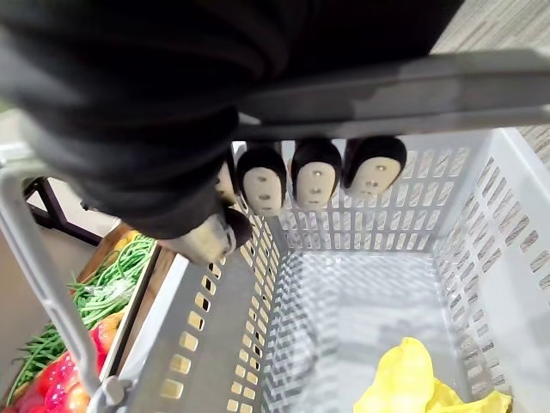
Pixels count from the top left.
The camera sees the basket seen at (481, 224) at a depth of 0.248 metres.
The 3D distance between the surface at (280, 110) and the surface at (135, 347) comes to 0.152 metres.
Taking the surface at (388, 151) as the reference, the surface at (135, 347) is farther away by 0.069 metres.
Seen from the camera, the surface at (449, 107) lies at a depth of 0.069 metres.
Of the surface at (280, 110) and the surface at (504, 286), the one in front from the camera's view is the surface at (280, 110).
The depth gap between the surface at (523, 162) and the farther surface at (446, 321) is 0.117 metres.
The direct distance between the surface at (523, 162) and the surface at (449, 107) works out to 0.190 metres.
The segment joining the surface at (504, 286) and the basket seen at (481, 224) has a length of 0.060 metres.
